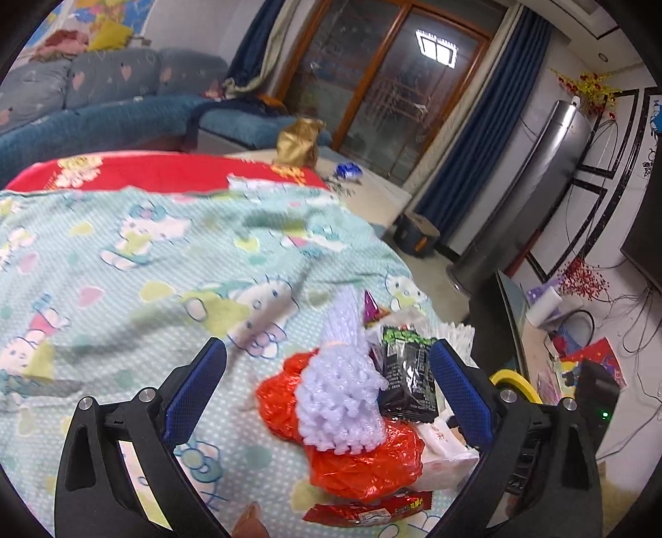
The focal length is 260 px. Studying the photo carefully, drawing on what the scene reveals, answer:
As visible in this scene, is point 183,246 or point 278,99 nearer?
point 183,246

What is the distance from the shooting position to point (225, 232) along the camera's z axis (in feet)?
0.989

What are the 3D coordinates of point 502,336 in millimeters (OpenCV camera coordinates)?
(732, 274, 871)

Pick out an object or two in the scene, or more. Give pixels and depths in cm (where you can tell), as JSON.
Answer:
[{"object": "cartoon-print blanket", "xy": [125, 264], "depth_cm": 20.5}, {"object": "blue sofa", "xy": [103, 103]}, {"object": "red plastic bag", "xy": [364, 458], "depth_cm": 10.0}, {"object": "lilac foam net", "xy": [342, 397]}, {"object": "black snack packet", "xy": [408, 384], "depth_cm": 16.5}]

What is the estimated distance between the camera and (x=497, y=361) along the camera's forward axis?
0.816 meters

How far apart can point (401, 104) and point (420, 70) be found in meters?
0.426

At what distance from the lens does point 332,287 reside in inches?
12.14

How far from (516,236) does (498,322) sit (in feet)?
3.119

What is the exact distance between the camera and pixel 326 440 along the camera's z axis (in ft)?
0.319

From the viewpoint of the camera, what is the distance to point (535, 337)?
2.642ft

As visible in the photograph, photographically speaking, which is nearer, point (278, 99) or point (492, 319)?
point (492, 319)

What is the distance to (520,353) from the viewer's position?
27.43 inches

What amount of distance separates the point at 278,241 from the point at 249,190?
0.518ft

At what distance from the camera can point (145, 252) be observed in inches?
8.89

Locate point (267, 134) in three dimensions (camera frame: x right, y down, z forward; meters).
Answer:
(-0.401, -0.889, 1.438)

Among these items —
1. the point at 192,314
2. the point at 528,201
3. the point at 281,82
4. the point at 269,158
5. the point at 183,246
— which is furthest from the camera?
the point at 281,82

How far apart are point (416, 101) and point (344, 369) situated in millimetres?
2520

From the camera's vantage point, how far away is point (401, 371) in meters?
0.174
